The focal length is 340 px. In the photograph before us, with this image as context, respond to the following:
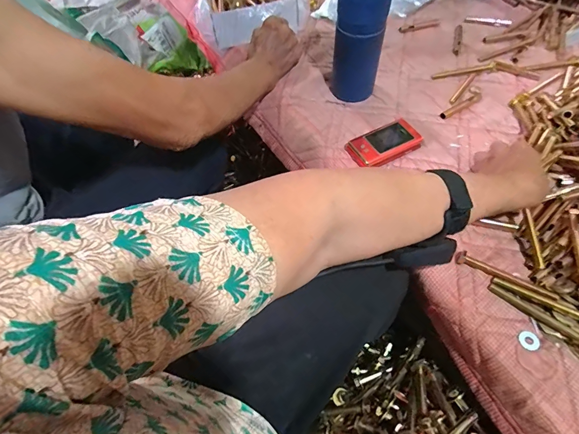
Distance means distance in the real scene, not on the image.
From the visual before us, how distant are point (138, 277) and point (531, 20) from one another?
0.875 m

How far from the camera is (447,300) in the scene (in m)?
0.401

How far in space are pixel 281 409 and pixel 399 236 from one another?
278mm

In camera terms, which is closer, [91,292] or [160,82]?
[91,292]

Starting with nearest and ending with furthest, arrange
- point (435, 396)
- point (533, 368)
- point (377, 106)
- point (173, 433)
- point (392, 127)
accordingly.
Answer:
1. point (173, 433)
2. point (533, 368)
3. point (435, 396)
4. point (392, 127)
5. point (377, 106)

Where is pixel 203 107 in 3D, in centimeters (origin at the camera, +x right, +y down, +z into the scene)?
(-10.8, -13.8, 42.7)

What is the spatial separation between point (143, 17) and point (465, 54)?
155.1cm

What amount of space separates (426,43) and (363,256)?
0.569 metres

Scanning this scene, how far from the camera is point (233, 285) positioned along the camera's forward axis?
0.607 feet

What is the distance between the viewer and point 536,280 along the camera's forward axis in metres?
0.393

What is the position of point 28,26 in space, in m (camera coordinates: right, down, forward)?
(-0.226, -0.165, 0.293)

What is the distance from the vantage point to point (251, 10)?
0.637m

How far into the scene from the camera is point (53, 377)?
4.74 inches

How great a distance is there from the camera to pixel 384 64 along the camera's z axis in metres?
0.635

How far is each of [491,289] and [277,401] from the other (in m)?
0.286

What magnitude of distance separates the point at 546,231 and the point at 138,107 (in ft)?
1.649

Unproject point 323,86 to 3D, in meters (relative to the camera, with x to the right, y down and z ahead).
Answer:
(0.061, -0.235, 0.609)

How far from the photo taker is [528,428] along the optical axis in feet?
1.147

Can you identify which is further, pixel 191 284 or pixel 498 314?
pixel 498 314

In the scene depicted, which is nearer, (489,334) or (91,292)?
(91,292)

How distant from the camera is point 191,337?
17.2 cm

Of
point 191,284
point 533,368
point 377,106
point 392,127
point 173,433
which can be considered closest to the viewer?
point 191,284

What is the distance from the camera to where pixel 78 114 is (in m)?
0.337
